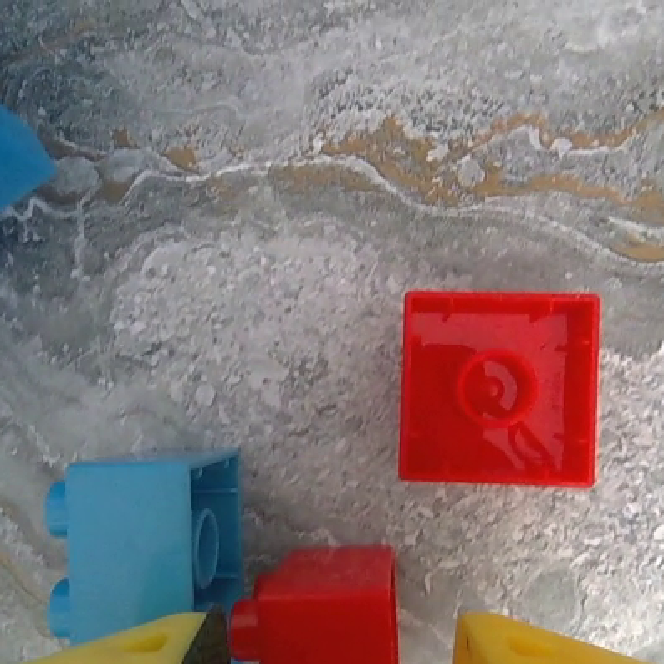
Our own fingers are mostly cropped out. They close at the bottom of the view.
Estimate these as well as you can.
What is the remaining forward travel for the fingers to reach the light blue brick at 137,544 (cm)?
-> 0.8 centimeters
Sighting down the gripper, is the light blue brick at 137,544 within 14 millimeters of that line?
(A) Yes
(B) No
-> (B)
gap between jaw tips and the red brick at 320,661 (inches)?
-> 0.1 inches
